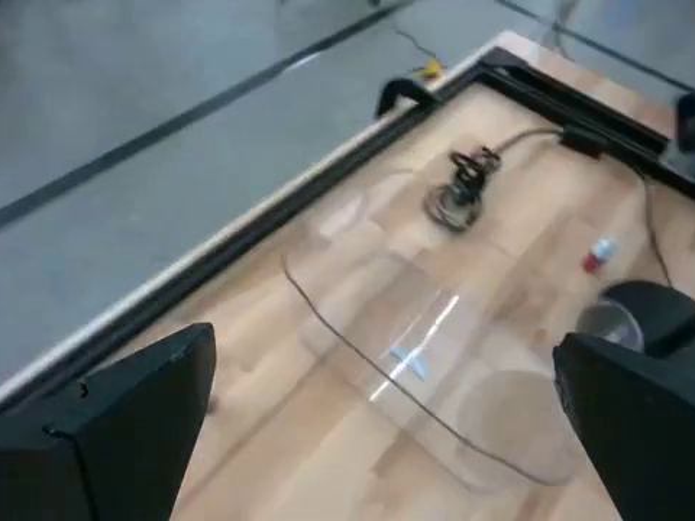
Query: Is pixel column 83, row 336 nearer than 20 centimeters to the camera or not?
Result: no
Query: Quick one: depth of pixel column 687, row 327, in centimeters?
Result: 41.3 centimeters
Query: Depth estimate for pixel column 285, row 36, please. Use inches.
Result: 87.8 inches
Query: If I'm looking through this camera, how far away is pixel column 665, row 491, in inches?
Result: 3.0 inches
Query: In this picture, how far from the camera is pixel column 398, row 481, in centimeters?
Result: 37.0 centimeters
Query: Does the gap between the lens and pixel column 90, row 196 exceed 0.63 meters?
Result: yes
